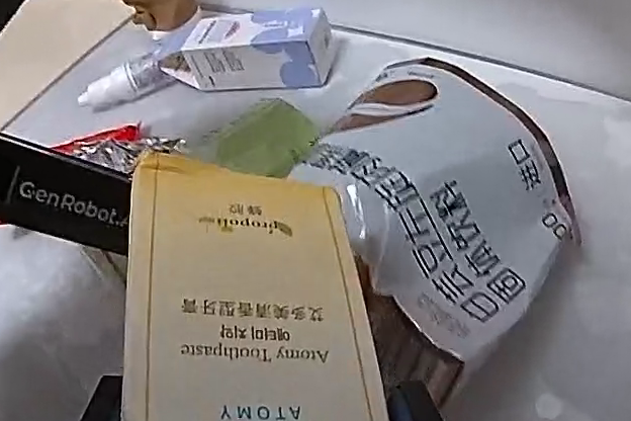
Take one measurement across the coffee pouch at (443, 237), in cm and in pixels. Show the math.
Actual span ≈ 8.1 cm
Opposite edges: (326, 133), (525, 310)
Span in the image = √((525 − 326)² + (310 − 133)²) = 266 px
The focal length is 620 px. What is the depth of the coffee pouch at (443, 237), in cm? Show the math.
Distance = focal length × actual span / span in the image = 620 × 8.1 / 266 = 18.9 cm
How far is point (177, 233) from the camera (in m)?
0.122
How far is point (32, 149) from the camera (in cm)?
14.0
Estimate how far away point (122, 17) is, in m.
0.518
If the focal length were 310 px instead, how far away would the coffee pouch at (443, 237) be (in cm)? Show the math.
Distance = focal length × actual span / span in the image = 310 × 8.1 / 266 = 9.4 cm
